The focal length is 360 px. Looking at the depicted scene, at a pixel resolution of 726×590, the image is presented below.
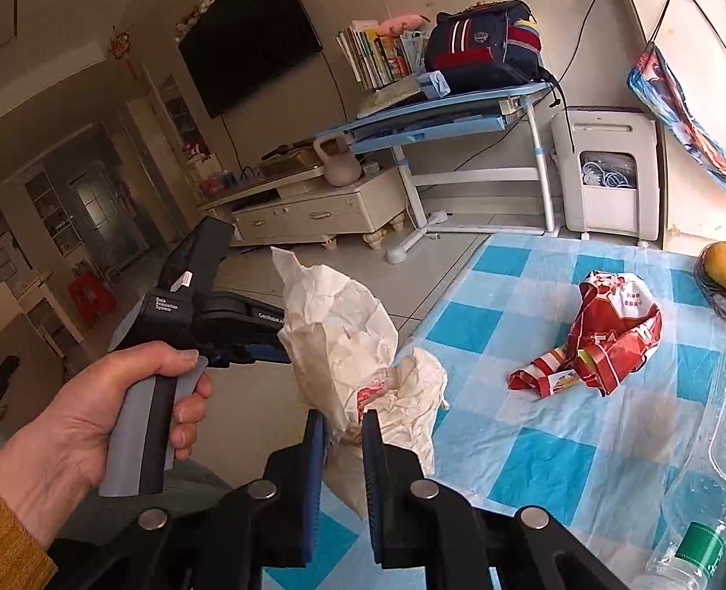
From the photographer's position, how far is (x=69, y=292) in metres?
2.51

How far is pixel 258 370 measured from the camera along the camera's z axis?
1.11m

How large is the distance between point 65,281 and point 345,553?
4.60 metres

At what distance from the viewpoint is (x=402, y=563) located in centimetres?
6.0

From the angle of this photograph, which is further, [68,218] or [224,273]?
[68,218]

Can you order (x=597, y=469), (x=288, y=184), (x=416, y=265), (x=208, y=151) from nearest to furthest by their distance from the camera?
(x=597, y=469) < (x=416, y=265) < (x=288, y=184) < (x=208, y=151)

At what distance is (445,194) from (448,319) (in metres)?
1.44

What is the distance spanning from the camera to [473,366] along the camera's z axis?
265mm

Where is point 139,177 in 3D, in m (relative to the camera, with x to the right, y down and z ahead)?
(-2.893, -1.637, 3.824)

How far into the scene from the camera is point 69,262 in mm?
3430

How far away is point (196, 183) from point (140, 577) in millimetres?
3006

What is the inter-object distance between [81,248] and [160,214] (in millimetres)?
1231

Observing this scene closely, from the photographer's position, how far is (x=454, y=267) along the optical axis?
1.24 metres

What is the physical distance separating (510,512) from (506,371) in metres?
0.11

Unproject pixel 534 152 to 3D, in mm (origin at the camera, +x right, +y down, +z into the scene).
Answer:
(582, -495, 1035)

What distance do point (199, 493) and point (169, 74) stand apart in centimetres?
322.5

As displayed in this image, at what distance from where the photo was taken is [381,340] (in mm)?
145

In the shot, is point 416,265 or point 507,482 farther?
point 416,265

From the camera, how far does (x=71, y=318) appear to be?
7.827ft

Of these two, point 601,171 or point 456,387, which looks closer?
point 456,387

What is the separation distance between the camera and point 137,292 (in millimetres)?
2818

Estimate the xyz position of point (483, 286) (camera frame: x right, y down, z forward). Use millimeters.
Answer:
(122, -11, 344)

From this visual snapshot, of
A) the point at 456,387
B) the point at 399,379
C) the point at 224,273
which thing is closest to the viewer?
the point at 399,379
